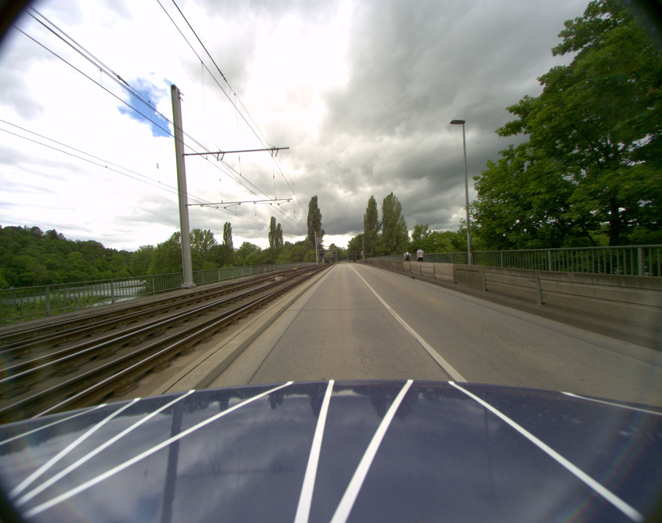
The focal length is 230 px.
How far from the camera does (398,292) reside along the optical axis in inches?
380

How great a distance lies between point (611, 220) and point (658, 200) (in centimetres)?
343

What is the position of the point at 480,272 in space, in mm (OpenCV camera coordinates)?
(4941, 278, 7730)

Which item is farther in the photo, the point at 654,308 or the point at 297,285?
the point at 297,285

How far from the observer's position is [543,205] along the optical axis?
8639 mm

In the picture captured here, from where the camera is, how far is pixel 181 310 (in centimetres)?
844

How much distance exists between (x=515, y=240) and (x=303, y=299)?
9160 mm

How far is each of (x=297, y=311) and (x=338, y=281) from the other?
823 centimetres

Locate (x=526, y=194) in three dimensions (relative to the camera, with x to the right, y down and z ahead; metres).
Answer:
(7.91, -2.85, 9.48)

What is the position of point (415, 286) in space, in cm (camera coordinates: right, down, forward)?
(401, 107, 1123)

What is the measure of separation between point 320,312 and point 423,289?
17.6 feet

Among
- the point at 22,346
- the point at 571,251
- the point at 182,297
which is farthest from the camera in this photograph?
the point at 182,297

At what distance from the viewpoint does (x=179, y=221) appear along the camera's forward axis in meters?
13.6

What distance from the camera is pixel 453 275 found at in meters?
9.61

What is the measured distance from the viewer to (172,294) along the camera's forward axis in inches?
486

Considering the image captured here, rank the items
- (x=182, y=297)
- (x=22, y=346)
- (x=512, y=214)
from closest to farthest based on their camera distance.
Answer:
(x=22, y=346) < (x=512, y=214) < (x=182, y=297)

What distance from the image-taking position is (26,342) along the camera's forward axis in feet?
18.1

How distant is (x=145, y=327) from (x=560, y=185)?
14.2m

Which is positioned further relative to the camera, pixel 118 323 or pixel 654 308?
pixel 118 323

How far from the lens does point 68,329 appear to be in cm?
635

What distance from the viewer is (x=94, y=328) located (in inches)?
270

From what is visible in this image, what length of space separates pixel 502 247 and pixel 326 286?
1001 cm

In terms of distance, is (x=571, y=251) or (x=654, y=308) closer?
(x=654, y=308)
